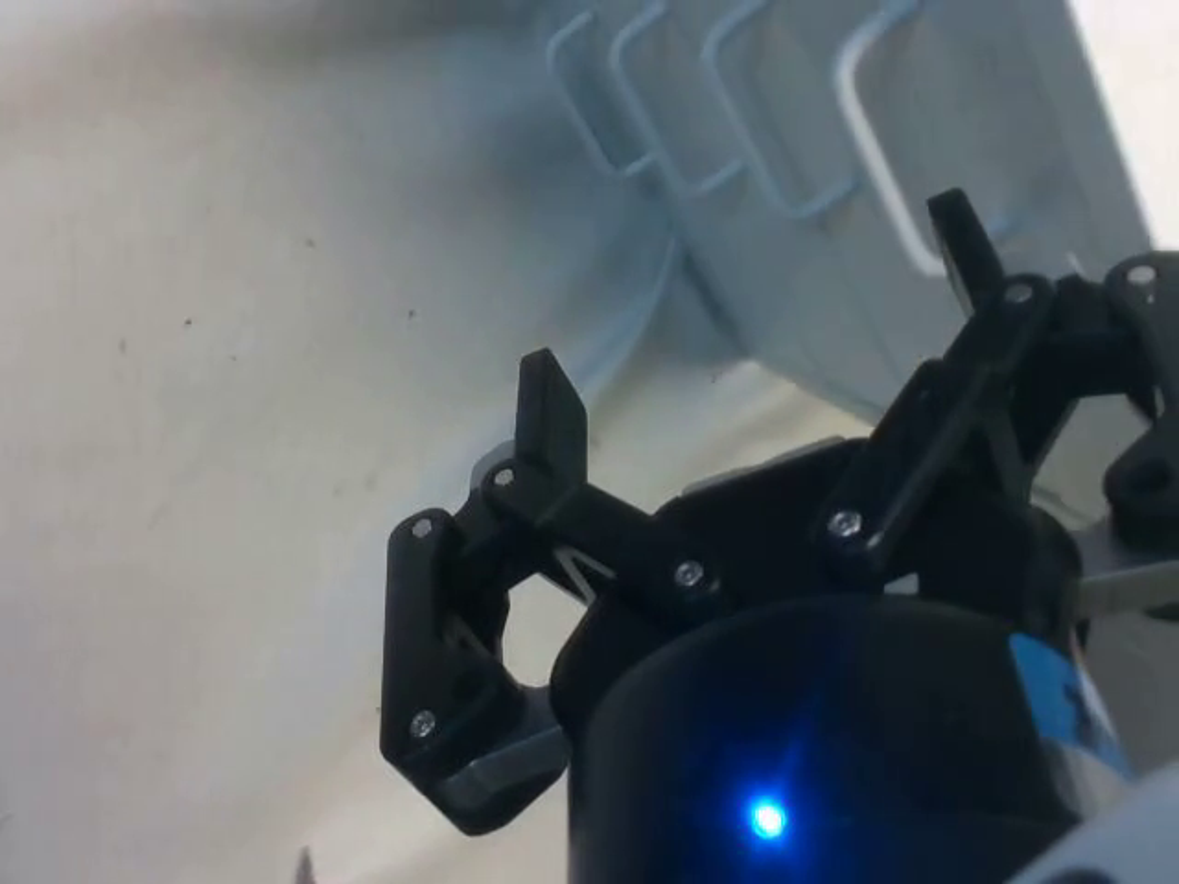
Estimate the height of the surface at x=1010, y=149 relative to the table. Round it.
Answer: 31 centimetres.
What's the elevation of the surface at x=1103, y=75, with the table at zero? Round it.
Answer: 34 centimetres.
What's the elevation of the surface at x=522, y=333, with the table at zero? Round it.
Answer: 0 centimetres.
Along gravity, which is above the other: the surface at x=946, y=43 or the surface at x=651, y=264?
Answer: The surface at x=946, y=43.
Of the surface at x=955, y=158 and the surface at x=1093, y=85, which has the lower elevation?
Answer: The surface at x=955, y=158.
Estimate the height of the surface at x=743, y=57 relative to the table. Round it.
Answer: 19 centimetres.
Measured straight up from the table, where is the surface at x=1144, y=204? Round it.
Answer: 34 centimetres.
